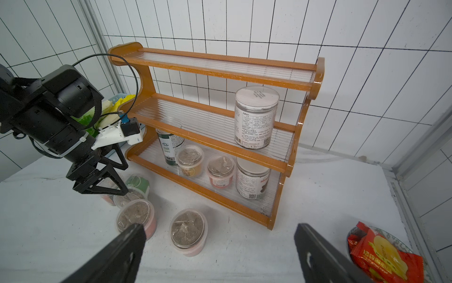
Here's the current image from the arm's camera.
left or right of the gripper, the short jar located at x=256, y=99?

Right.

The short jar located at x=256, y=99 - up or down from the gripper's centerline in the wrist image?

Up.

